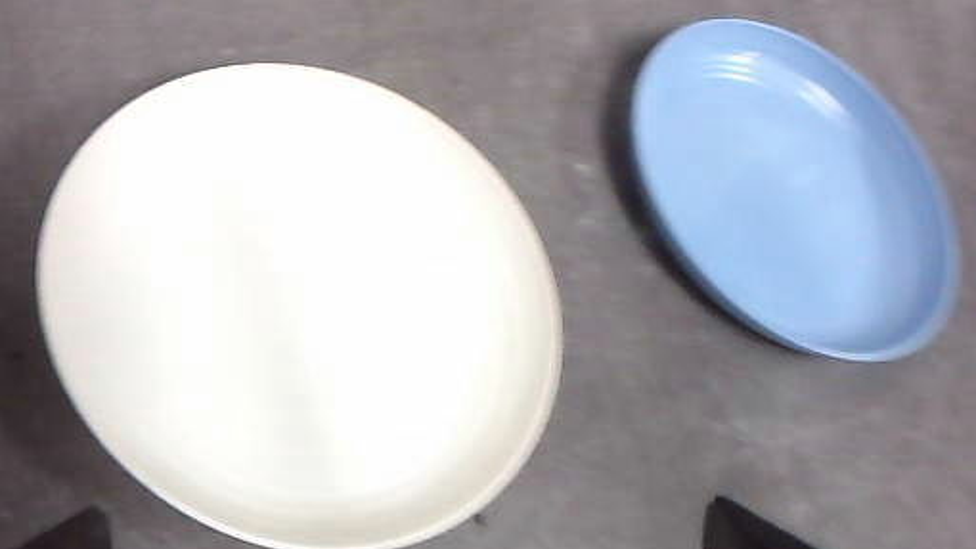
Prompt: Would lining up on the white plate at (301,312) mean heading right?
Response: no

Prompt: Operator question: is the blue plate at (798,197) on the right of the gripper?
Response: yes

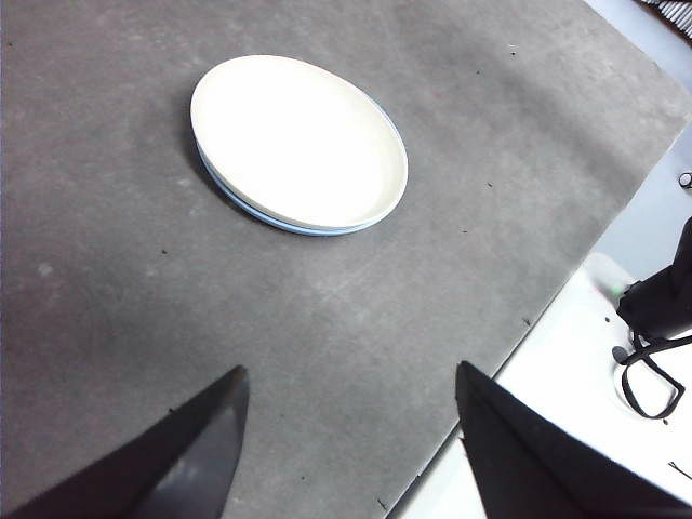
Prompt: Would lining up on the white plate at (301,145) mean heading right?
Response: no

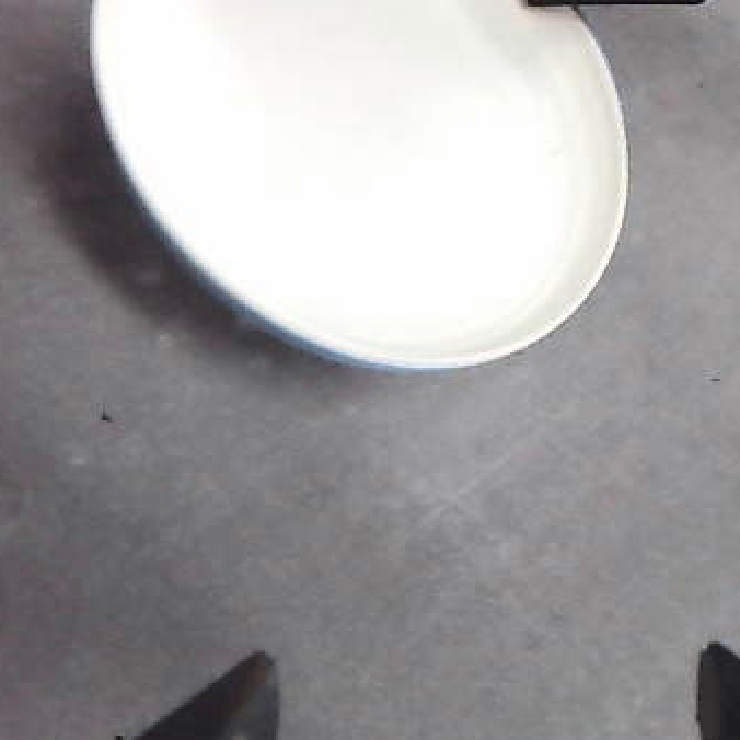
Prompt: Would lining up on the white plate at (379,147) mean heading right?
Response: no

